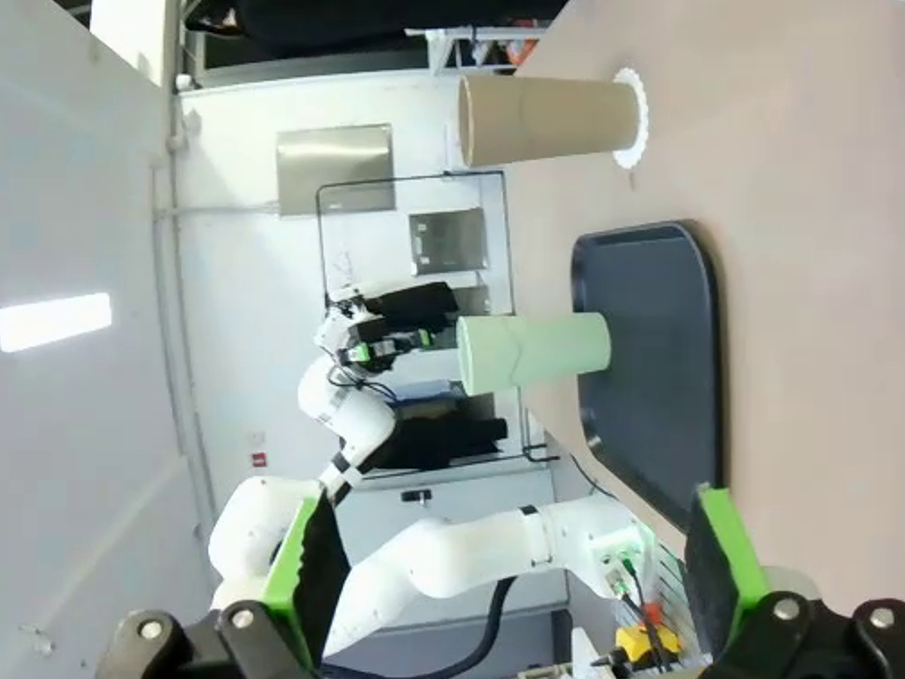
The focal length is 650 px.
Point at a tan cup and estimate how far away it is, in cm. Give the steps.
Position in the image: (516, 119)
Edge pixels: (548, 79), (548, 157)
Size in pixels = 157 − 79 = 78 px
Actual size ≈ 7.0 cm
Depth = focal length × actual size ÷ size in pixels = 650 × 7.0 ÷ 78 = 58.3 cm
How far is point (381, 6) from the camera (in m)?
2.10
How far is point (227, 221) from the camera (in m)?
4.06
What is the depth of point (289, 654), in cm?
8.7
